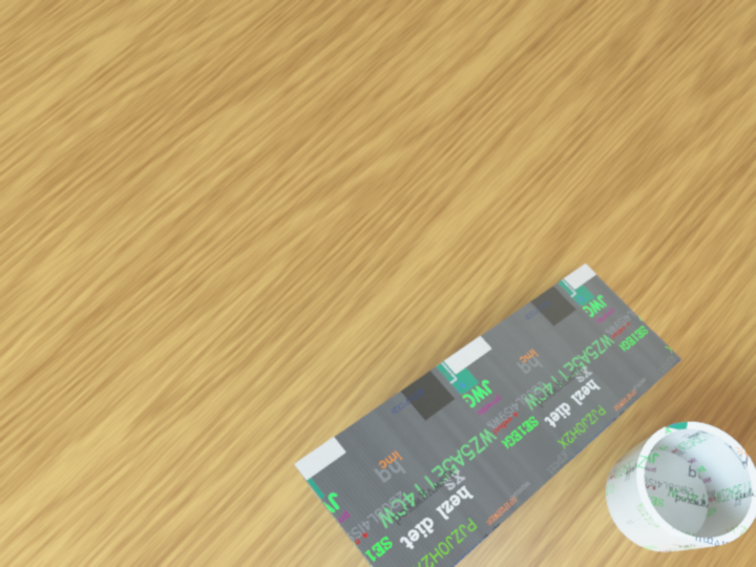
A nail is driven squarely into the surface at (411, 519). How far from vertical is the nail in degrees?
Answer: 21
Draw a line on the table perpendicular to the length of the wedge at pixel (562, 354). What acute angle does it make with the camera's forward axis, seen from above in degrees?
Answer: 39
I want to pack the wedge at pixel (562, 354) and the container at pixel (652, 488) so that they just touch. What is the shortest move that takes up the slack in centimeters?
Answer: 1.1
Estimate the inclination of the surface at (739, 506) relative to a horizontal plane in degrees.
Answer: 90
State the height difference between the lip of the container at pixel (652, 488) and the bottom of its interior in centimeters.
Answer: 3.7
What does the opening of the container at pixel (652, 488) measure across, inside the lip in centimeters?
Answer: 3.5
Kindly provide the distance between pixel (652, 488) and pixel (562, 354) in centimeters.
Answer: 5.9
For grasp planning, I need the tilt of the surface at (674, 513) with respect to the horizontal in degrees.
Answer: 0
